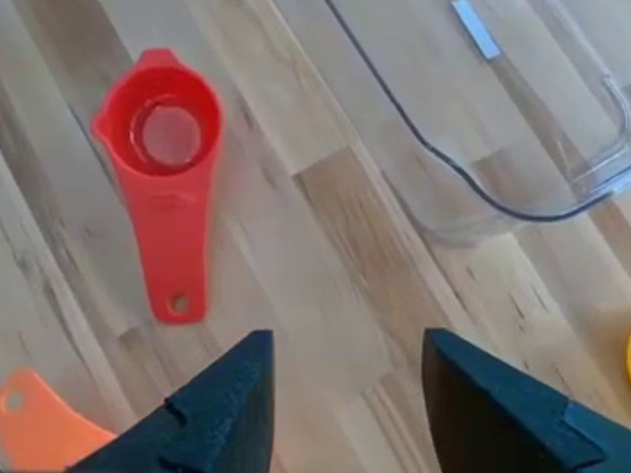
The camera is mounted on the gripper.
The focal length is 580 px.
Input: To increase the gap between the red cup at x=157, y=136 and the orange cup at x=41, y=422 by moving only the red cup at x=157, y=136, do I sweep it right or left in the image?
Output: Right
Input: Would tapping the orange cup at x=41, y=422 from the left move it closer to the middle of the image?
Output: Yes
